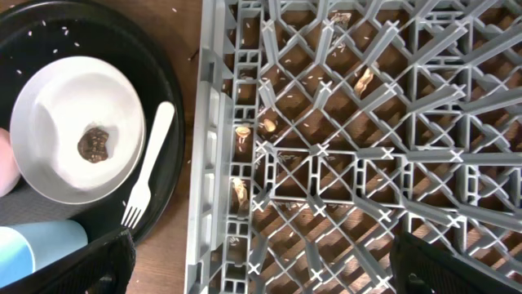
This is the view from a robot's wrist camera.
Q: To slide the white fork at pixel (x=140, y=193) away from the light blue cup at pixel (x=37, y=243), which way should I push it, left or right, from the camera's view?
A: right
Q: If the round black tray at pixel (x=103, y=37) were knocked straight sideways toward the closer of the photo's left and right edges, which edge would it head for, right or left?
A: left
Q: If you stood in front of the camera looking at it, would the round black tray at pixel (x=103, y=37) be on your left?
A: no
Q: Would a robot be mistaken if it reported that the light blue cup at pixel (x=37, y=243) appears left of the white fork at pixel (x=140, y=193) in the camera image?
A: no
